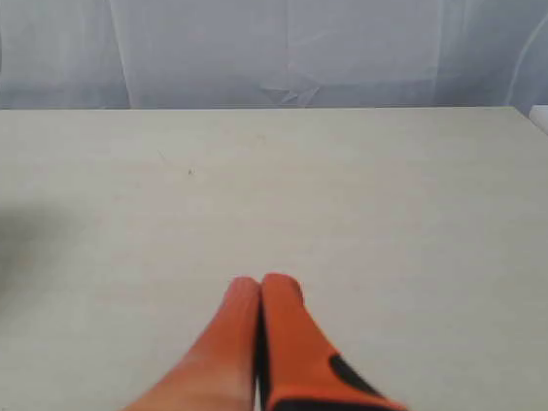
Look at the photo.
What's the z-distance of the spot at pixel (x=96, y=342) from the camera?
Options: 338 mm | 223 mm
338 mm
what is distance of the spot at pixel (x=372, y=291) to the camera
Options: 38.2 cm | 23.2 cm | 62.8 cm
38.2 cm
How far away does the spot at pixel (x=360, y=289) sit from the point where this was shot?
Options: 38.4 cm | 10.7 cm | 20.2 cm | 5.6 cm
38.4 cm
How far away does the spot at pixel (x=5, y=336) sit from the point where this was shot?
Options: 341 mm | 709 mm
341 mm
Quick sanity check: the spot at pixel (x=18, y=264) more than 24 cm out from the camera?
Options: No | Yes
Yes
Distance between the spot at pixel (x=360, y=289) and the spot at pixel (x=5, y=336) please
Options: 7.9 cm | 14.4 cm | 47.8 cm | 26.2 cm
26.2 cm
